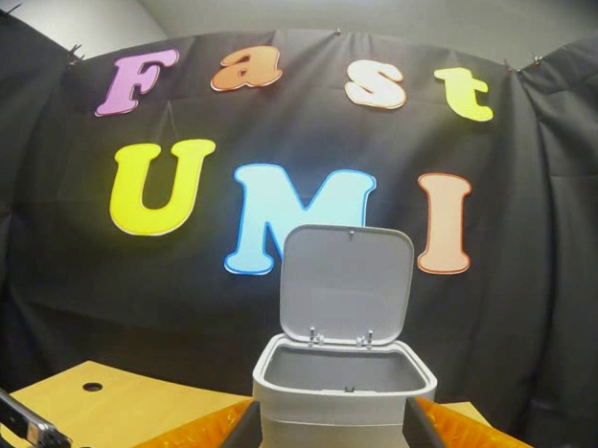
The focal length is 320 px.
What is the depth value of the point at (x=526, y=226)? Reply in plain English.
724mm or so.
What is the depth value of the bin @ (x=333, y=443)? Reply in plain English.
218mm or so.
What is the depth value of the point at (x=318, y=442)? Reply in plain English.
220mm or so.
What is the depth value of the point at (x=115, y=185)? Reply in plain English.
736mm or so.
